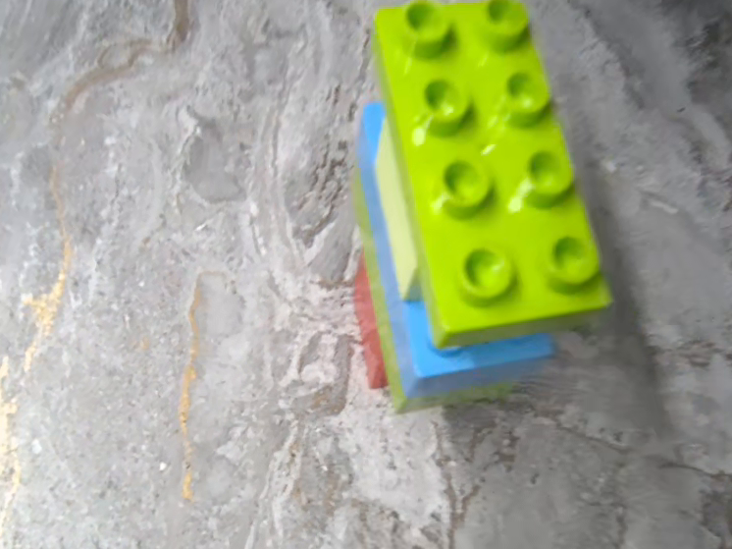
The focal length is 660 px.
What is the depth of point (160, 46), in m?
0.237
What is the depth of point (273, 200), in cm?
22.8
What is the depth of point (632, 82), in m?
0.268
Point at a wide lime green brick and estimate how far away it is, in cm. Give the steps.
Location: (503, 231)
Endpoints: (459, 4), (524, 333)
Apparent size = sqrt((524 - 459)^2 + (333 - 4)^2) = 335 px
True size: about 6.4 cm
Distance from the camera = focal length * true size / apparent size = 660 * 6.4 / 335 = 12.6 cm
